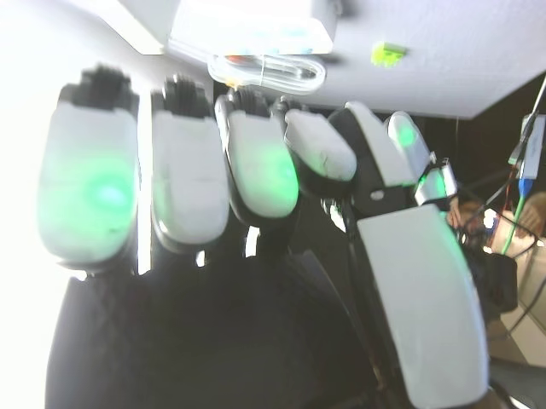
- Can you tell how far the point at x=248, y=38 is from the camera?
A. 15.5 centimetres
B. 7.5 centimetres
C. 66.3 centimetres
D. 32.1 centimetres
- D
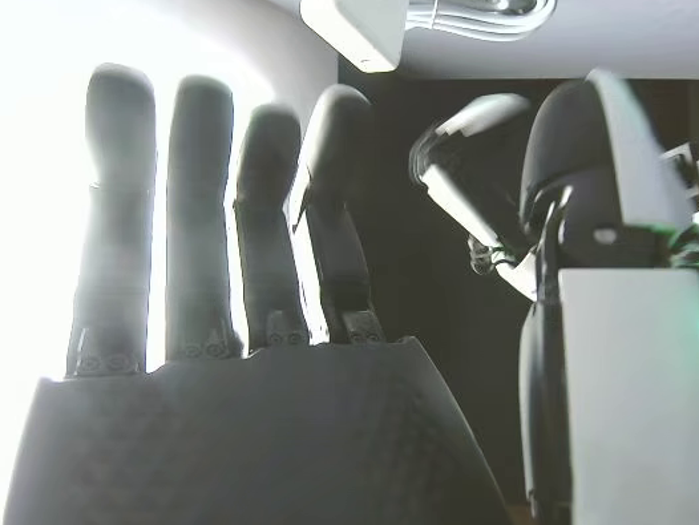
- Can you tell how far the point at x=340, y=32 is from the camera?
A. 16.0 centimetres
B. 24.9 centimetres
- B
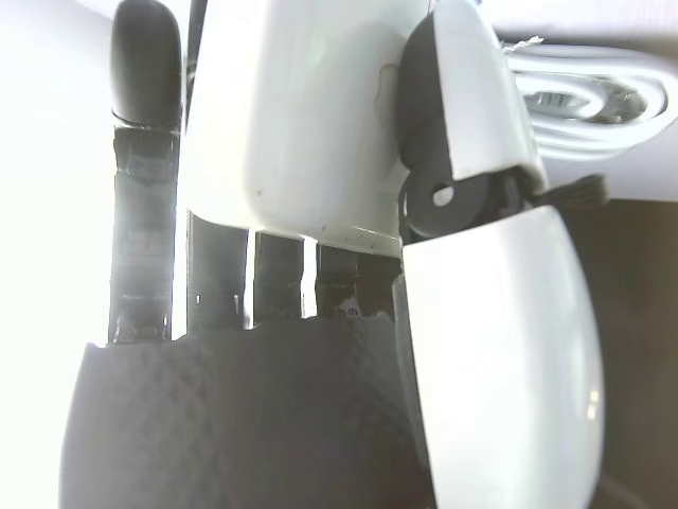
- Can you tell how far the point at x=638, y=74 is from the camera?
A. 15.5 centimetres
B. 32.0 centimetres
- A
